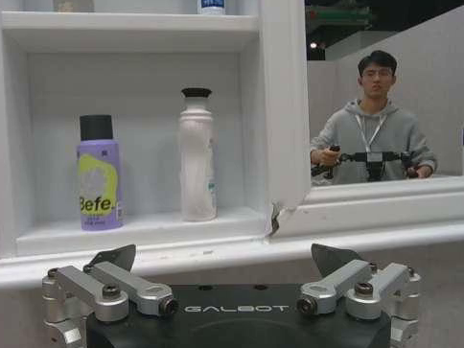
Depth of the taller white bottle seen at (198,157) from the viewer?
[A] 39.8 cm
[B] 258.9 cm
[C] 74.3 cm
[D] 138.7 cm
[A]
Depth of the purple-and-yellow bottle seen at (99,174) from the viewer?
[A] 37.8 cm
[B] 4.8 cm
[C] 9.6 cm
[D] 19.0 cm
[A]
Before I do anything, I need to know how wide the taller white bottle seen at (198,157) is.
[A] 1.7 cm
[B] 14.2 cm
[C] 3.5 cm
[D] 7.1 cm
[C]
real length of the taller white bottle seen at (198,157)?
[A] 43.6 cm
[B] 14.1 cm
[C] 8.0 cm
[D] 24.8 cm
[B]
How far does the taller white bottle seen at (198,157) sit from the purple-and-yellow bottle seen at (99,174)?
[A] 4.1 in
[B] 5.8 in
[A]
